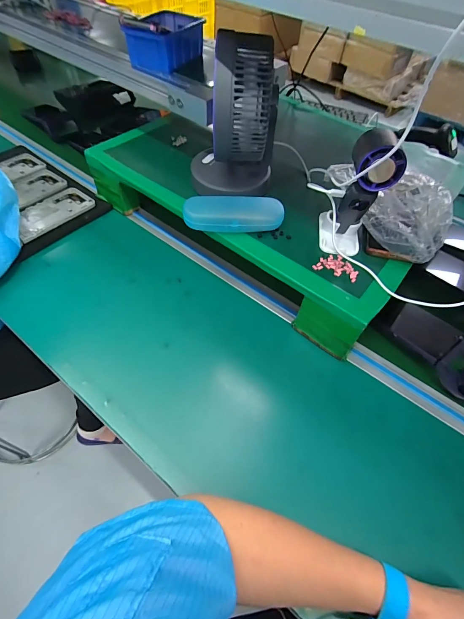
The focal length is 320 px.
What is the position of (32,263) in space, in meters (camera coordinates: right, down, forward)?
(-0.364, -0.084, 0.574)

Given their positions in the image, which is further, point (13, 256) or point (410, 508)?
point (13, 256)

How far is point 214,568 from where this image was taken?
255mm

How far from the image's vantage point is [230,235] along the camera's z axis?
0.497 meters

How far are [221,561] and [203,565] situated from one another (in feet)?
0.091

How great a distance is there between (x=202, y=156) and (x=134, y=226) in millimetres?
194

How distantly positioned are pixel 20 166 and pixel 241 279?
57.8cm

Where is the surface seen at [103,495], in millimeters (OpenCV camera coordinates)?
(-402, 584, 991)

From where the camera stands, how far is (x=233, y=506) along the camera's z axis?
0.321 metres

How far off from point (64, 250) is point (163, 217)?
0.204 meters

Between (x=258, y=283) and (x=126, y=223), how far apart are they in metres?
0.303

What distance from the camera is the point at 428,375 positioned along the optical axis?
47.5 centimetres

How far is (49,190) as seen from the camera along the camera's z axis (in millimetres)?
672

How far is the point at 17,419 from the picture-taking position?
106.8 cm

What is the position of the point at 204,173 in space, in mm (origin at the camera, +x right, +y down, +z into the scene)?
(-47, -233, 540)

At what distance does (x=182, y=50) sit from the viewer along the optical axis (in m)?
0.574

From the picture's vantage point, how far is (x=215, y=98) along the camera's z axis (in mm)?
401

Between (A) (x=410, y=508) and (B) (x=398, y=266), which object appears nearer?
(A) (x=410, y=508)

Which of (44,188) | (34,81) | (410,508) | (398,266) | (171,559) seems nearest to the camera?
(171,559)

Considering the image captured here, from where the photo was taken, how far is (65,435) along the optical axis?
1065 mm

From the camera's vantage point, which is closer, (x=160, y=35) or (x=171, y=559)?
(x=171, y=559)

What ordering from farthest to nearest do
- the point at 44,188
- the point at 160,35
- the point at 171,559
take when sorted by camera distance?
the point at 44,188 > the point at 160,35 > the point at 171,559

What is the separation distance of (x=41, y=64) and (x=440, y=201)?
131.4cm
